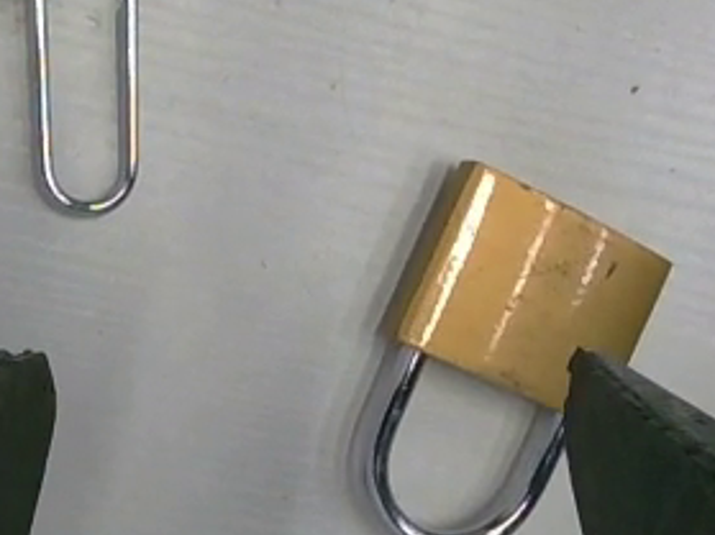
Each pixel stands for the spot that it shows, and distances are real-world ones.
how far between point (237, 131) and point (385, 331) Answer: ~66 millimetres.
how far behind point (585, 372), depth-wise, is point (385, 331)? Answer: ~127 millimetres.
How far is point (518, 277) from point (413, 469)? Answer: ~60 millimetres.
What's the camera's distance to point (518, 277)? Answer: ~259 millimetres.
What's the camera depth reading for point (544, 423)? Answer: ~283 millimetres.
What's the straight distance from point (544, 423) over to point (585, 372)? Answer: ~147 millimetres.
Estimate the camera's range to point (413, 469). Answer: ~274 millimetres.
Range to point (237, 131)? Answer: ~248 millimetres.
